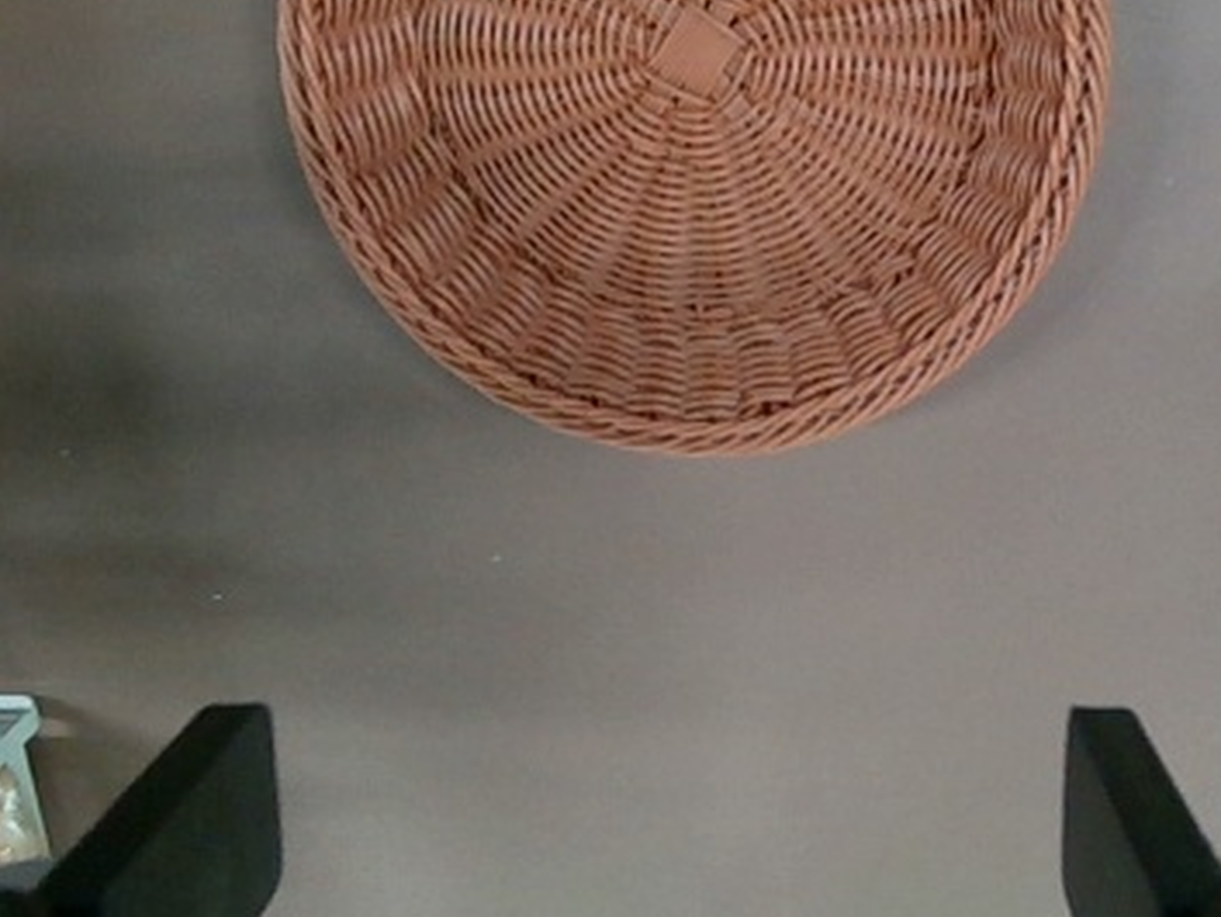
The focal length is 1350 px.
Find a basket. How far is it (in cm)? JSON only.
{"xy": [696, 1], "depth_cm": 50.4}
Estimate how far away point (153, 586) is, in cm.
61.6
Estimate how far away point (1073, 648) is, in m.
0.59
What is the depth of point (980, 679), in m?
0.60
